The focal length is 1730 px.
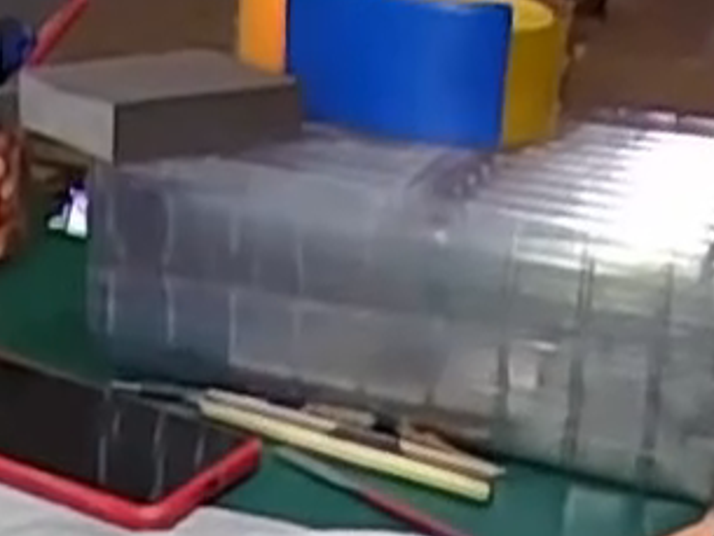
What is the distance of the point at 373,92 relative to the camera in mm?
716

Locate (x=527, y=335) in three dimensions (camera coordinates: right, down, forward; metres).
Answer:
(0.063, 0.025, 0.645)

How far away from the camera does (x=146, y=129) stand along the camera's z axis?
2.195 ft

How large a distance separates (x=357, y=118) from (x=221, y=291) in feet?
0.336

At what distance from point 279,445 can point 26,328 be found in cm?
17.6

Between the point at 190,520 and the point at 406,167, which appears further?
the point at 406,167

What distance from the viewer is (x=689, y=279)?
24.70 inches

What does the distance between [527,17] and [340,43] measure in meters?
0.077

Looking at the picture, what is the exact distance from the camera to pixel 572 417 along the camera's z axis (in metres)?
0.652

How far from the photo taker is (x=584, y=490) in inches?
25.49

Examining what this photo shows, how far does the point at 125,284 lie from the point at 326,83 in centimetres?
12.1

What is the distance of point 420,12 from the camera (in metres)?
0.701

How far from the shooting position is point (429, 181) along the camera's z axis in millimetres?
686

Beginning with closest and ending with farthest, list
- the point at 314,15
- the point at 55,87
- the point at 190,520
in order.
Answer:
the point at 190,520
the point at 55,87
the point at 314,15

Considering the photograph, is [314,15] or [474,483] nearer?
[474,483]

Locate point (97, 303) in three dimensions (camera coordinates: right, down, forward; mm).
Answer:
(-107, 14, 709)

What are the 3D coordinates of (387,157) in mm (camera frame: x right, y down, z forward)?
(12, -44, 701)

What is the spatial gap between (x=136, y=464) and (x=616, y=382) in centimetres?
22.0

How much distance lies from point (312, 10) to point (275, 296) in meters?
0.126

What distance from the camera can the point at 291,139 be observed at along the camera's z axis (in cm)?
70.8

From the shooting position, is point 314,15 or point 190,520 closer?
point 190,520

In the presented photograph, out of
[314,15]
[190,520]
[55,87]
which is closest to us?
[190,520]

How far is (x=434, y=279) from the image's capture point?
65.9 centimetres
